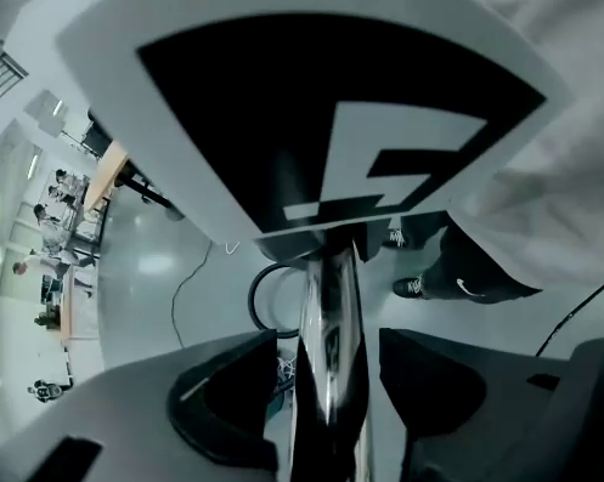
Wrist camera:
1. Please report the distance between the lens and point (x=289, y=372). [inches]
~35.4 inches
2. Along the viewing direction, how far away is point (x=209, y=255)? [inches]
~52.0 inches
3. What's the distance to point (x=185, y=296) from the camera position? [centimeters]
~129.9 centimeters
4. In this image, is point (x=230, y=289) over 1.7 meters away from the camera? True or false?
false
